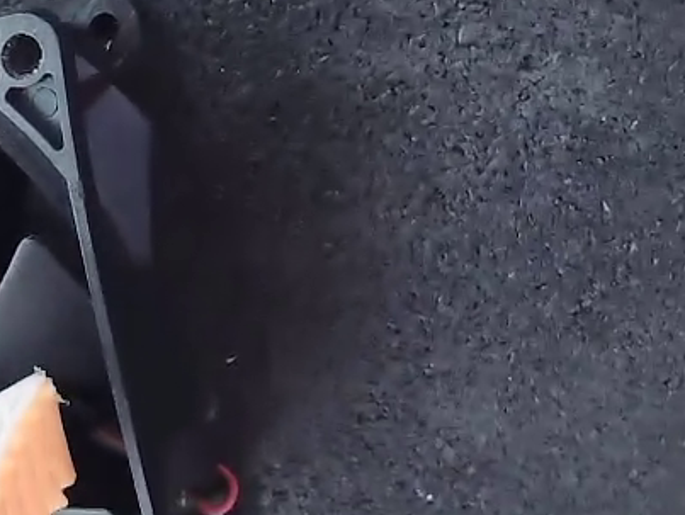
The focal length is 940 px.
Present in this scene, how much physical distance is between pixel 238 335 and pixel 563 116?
0.055 meters

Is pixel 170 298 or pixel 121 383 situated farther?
pixel 170 298

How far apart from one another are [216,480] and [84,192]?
0.061m

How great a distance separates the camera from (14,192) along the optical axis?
107 mm

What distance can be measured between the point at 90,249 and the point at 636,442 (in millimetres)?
86

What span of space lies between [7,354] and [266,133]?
4.5 cm

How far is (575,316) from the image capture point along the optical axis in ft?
0.422

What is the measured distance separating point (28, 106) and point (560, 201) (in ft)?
0.230

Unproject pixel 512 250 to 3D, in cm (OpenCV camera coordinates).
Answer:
(2.3, -0.1, 12.6)

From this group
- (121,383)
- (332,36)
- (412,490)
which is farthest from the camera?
(412,490)

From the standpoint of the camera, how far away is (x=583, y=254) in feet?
0.411

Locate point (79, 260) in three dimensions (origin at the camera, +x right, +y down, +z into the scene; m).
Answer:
(-0.030, 0.000, 0.103)

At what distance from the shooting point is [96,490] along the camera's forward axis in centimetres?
11.3

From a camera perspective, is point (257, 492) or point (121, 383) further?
point (257, 492)

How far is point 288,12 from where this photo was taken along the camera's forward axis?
4.64 inches

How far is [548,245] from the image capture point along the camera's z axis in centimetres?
12.5

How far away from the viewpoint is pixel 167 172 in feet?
0.413

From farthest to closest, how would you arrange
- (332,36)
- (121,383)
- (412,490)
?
(412,490), (332,36), (121,383)

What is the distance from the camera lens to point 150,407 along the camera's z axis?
0.358 feet

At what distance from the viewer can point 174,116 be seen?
0.123 meters

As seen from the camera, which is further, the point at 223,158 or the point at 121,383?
the point at 223,158

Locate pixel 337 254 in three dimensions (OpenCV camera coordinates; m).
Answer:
(-0.001, 0.000, 0.128)

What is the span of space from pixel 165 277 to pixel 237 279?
10mm
